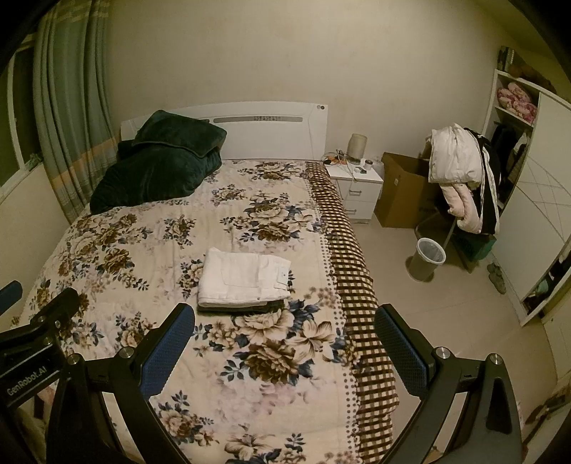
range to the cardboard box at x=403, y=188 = 1.54 m.
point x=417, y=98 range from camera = 1.32 m.
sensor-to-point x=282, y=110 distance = 1.45 m.
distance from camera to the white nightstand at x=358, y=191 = 1.60 m.
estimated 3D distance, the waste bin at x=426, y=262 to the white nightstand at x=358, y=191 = 0.75 m.
